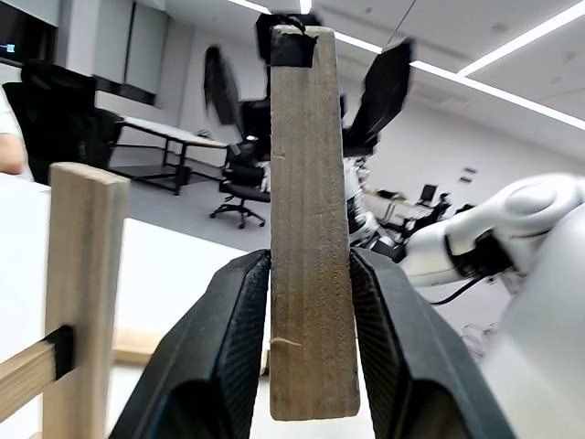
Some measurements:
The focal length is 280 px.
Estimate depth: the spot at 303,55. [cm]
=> Approx. 12.2 cm
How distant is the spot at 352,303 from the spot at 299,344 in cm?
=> Approx. 2.3 cm
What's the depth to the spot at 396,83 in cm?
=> Approx. 15.3 cm
